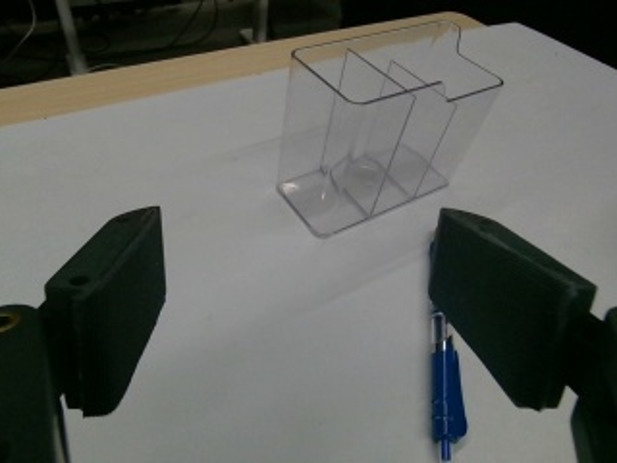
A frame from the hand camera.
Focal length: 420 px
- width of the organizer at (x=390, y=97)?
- 13.3 cm
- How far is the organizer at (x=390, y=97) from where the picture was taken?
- 20.9 cm
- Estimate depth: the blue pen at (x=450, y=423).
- 19.5 cm
